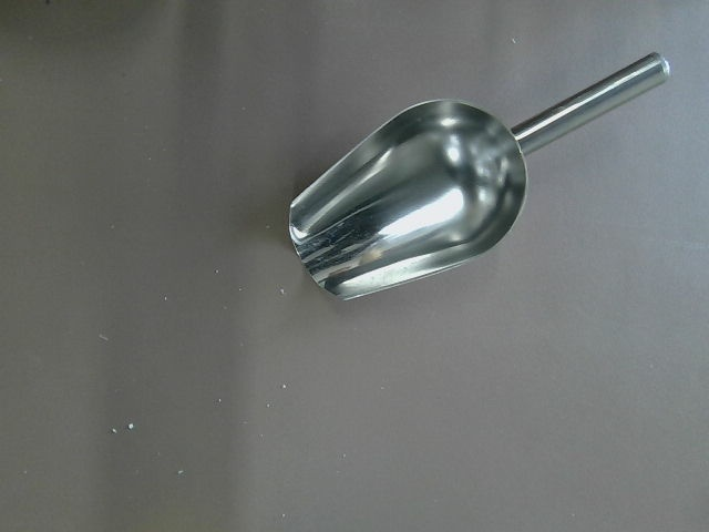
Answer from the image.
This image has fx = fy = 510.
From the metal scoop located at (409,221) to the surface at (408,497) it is 19 centimetres.
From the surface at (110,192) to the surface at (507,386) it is 29 centimetres.
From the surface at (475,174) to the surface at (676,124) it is 16 centimetres.
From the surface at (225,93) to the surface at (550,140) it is 21 centimetres.
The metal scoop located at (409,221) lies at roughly 31 centimetres from the camera.
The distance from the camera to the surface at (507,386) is 35 centimetres.
